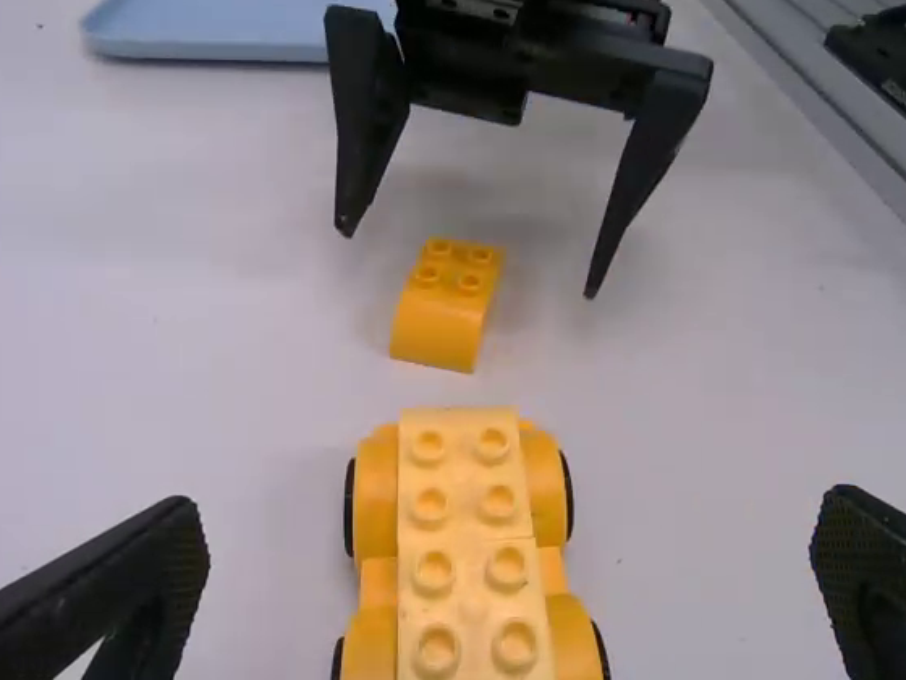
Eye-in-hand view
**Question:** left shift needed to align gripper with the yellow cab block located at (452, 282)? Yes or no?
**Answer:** yes

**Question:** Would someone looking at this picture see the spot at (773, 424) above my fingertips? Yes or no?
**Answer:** yes

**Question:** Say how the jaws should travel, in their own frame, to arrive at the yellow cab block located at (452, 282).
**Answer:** left 2.1 cm, then down 2.6 cm, then forward 14.4 cm

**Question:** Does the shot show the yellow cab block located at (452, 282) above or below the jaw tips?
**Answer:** above

